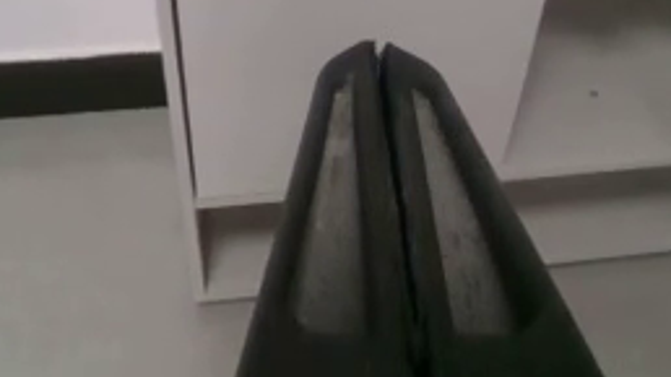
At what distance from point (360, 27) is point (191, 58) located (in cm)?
8.8

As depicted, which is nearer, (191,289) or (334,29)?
(334,29)

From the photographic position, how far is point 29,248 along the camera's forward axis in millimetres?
614

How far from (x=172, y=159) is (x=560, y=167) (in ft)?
0.98

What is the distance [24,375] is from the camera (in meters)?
0.56

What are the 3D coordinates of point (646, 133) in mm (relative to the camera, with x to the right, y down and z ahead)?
(209, -38, 575)

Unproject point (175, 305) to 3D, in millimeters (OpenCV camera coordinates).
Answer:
(-112, 80, 594)

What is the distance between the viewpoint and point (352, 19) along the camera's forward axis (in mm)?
424

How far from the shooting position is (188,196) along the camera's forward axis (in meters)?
0.50

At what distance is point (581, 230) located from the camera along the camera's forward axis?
0.64 m

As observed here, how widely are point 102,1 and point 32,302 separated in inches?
8.91

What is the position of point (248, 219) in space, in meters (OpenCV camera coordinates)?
(-0.064, 0.021, 0.617)

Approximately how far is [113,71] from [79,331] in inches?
8.22

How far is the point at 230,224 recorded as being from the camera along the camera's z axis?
60.7cm

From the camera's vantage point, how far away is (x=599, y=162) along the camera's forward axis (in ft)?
1.84

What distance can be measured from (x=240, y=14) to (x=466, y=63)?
0.439 feet

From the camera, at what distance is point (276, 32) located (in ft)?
1.38

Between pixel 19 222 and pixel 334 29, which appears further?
pixel 19 222

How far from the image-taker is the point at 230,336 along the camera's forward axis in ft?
1.92

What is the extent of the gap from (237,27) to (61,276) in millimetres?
279
